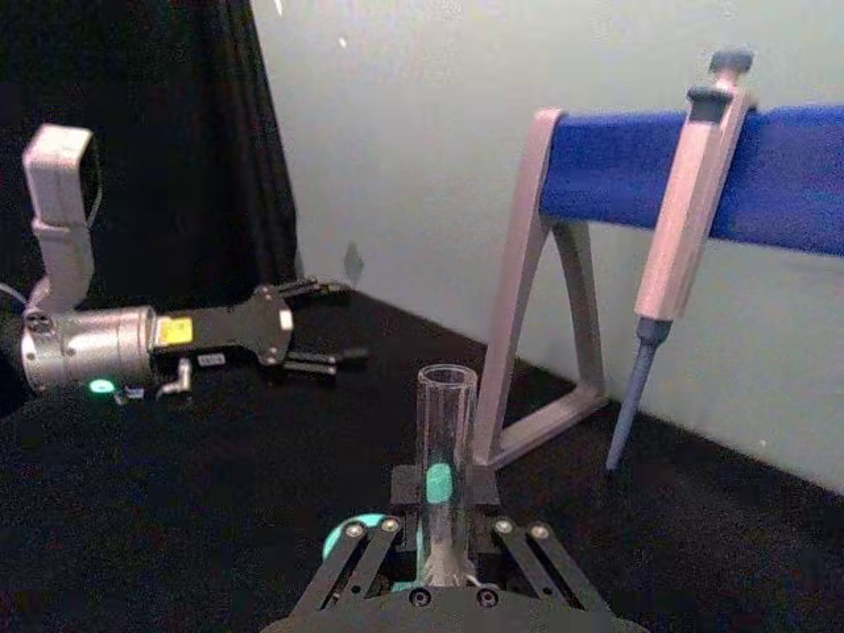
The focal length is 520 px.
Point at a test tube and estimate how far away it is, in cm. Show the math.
Pixel: (446, 396)
Edges: (418, 474), (468, 476)
Span in the image = √((468 - 418)² + (476 - 474)²) = 50 px
True span ≈ 1.4 cm
Distance from the camera = focal length · true span / span in the image = 520 · 1.4 / 50 = 14.6 cm
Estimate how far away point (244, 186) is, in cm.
91.2
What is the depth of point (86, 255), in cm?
31.2
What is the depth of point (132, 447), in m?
0.468
